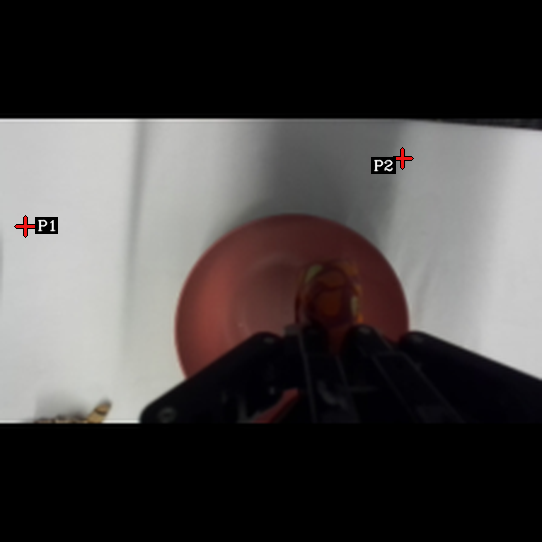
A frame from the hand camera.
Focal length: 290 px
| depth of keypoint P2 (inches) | 10.5 |
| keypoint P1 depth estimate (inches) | 10.6 |
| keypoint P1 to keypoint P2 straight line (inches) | 13.8 |
